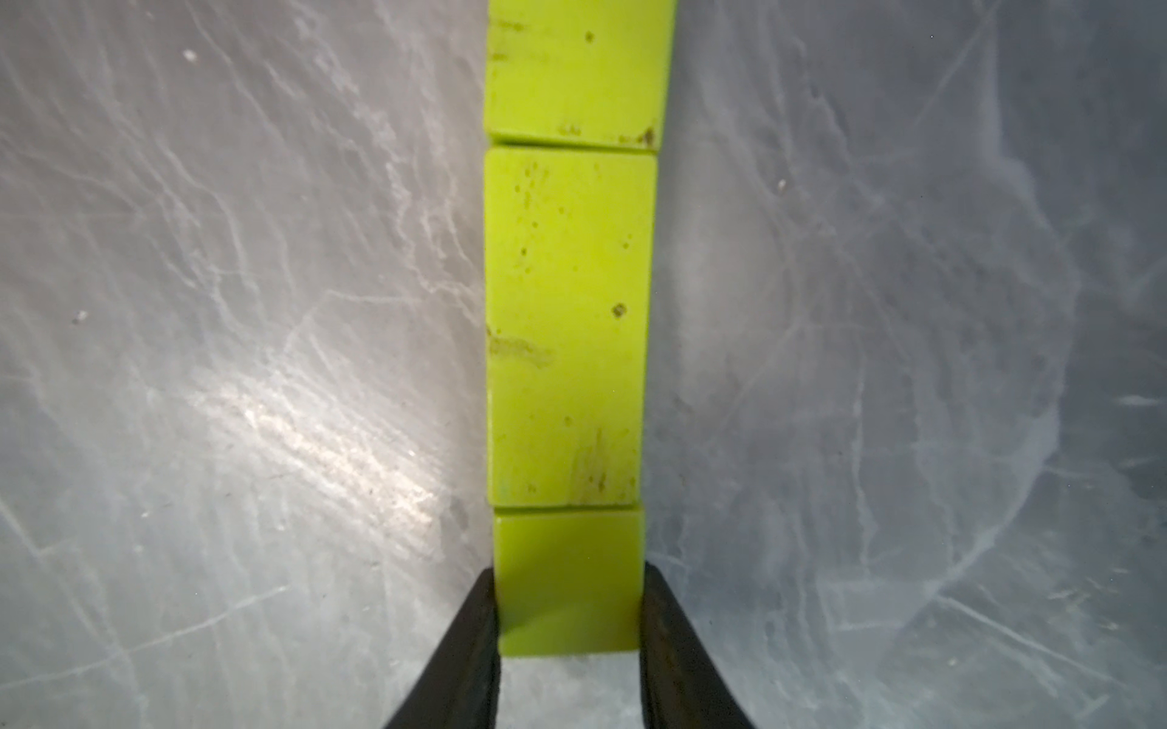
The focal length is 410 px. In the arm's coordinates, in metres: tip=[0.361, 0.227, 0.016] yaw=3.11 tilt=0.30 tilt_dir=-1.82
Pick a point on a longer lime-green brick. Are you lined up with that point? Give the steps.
Longer lime-green brick: pixel (568, 322)
Spot straight below the gripper: (573, 589)
Error right in the image: about -0.003 m
Error up in the image: about 0.060 m
Image right, in the arm's axes = (cos(yaw), sin(yaw)) = (cos(3.11), sin(3.11)) = (-1.000, 0.032)
Image up, in the arm's axes = (-sin(yaw), cos(yaw)) = (-0.032, -1.000)
Move = error right * image right + error up * image up = -0.003 * (-1.000, 0.032) + 0.060 * (-0.032, -1.000) = (0.001, -0.060) m
Goal = tip + move = (0.361, 0.227) + (0.001, -0.060) = (0.362, 0.167) m
Length of the move = sqrt(0.001^2 + (-0.060)^2) = 0.060 m
Lined up (within 0.02 m)? 0.060 >= 0.02, so no
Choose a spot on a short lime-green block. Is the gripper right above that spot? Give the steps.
Short lime-green block: pixel (568, 554)
Spot straight below the gripper: (573, 589)
Error right in the image: about -0.003 m
Error up in the image: about 0.017 m
Image right, in the arm's axes = (cos(yaw), sin(yaw)) = (cos(3.11), sin(3.11)) = (-1.000, 0.032)
Image up, in the arm's axes = (-sin(yaw), cos(yaw)) = (-0.032, -1.000)
Move = error right * image right + error up * image up = -0.003 * (-1.000, 0.032) + 0.017 * (-0.032, -1.000) = (0.002, -0.017) m
Goal = tip + move = (0.361, 0.227) + (0.002, -0.017) = (0.363, 0.210) m
Length of the move = sqrt(0.002^2 + (-0.017)^2) = 0.017 m
Lined up (within 0.02 m)? 0.017 < 0.02, so yes
